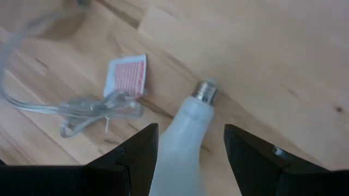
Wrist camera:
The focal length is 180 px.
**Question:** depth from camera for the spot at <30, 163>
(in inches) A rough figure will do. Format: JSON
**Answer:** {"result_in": 12}

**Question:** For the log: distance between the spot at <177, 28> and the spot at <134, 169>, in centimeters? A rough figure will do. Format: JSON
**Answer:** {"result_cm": 15}

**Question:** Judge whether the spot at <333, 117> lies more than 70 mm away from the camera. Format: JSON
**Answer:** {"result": true}

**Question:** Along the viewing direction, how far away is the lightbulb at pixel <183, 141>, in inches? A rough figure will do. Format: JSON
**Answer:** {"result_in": 6}

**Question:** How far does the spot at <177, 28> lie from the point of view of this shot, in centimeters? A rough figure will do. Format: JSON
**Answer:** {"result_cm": 17}

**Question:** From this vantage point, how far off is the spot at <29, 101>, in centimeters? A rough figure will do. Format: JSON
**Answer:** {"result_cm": 27}

